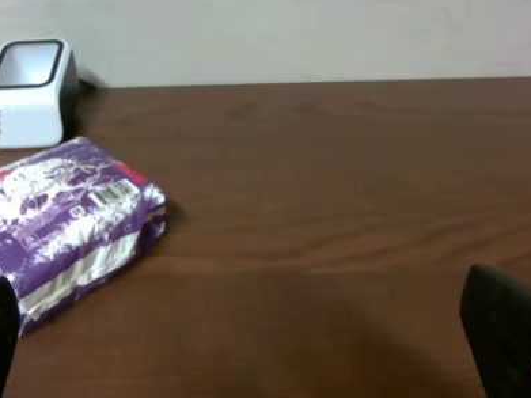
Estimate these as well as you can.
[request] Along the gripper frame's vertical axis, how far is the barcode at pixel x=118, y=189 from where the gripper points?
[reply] In the gripper's frame, the vertical correction needed to align with the barcode at pixel x=118, y=189 is 82 mm down.
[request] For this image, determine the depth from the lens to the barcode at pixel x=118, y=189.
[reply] Estimated at 311 mm.
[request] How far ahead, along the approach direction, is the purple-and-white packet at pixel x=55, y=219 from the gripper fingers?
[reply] Approx. 165 mm.
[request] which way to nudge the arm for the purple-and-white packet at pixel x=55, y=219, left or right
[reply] I'd say left.
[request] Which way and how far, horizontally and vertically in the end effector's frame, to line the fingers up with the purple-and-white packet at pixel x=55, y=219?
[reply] It's 113 mm to the left and 85 mm down in the gripper's frame.
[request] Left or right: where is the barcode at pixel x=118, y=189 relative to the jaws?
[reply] My answer: left.
